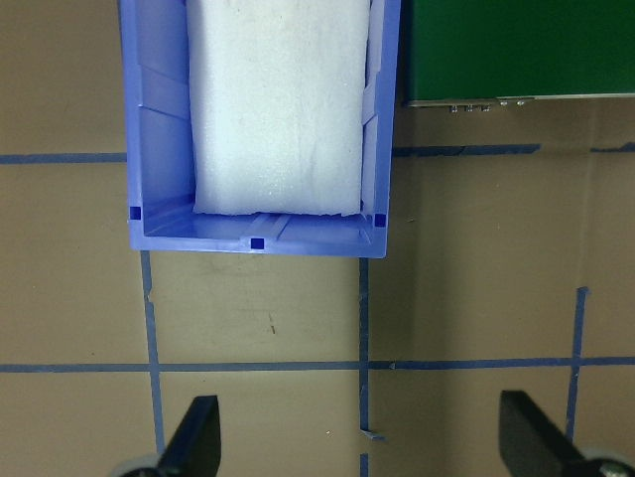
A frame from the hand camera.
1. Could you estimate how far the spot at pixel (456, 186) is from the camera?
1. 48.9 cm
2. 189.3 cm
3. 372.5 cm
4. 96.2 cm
1
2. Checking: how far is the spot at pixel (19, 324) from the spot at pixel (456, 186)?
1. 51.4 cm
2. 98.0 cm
1
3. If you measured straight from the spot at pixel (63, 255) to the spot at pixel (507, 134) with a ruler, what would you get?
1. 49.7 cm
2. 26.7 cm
1
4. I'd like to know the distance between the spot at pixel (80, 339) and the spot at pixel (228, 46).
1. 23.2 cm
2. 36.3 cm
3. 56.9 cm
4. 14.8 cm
2
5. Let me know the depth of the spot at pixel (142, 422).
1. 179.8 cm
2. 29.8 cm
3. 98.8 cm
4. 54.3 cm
4
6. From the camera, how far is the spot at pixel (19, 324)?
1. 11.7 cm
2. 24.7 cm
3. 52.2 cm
3
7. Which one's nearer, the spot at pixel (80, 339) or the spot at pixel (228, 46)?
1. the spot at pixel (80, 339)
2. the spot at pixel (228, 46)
2
